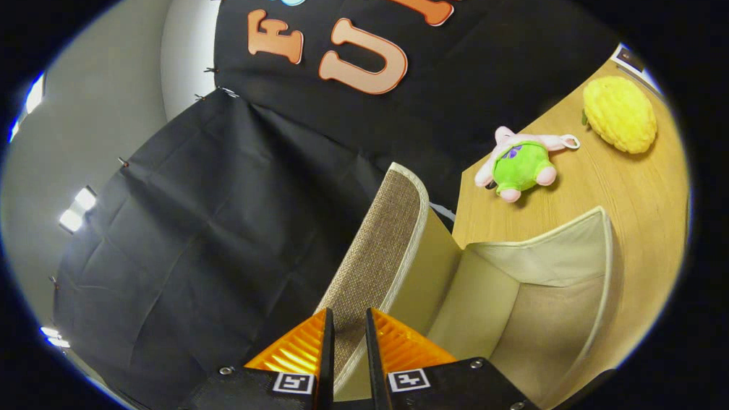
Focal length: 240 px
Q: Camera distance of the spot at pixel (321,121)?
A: ~103.7 cm
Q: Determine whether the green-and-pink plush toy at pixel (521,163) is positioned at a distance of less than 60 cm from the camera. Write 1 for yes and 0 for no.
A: 1
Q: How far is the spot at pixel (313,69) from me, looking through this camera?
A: ~79.8 cm
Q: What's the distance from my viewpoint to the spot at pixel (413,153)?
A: ~95.3 cm
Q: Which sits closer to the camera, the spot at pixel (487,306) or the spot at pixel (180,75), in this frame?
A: the spot at pixel (487,306)
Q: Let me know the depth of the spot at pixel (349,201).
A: ~96.3 cm
